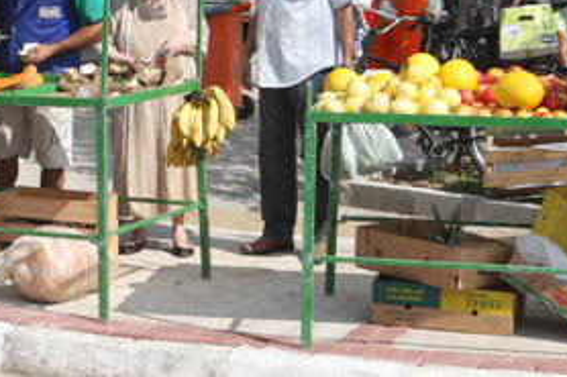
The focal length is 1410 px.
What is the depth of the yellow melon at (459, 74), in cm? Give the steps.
Edges: (438, 75), (479, 75)
Real size ≈ 17.9 cm
Size in pixels = 479 - 438 = 41 px
Distance = focal length * real size / size in pixels = 1410 * 17.9 / 41 = 615.6 cm
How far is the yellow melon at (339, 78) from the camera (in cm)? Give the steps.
Edges: (324, 78), (353, 78)
Real size ≈ 13.5 cm
Size in pixels = 353 - 324 = 29 px
Distance = focal length * real size / size in pixels = 1410 * 13.5 / 29 = 656.4 cm
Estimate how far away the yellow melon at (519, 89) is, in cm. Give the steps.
Edges: (493, 89), (545, 89)
Real size ≈ 21.3 cm
Size in pixels = 545 - 493 = 52 px
Distance = focal length * real size / size in pixels = 1410 * 21.3 / 52 = 577.6 cm
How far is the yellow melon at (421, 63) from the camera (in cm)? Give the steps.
Edges: (403, 66), (440, 68)
Real size ≈ 17.1 cm
Size in pixels = sqrt((440 - 403)^2 + (68 - 66)^2) = 37 px
Distance = focal length * real size / size in pixels = 1410 * 17.1 / 37 = 651.6 cm
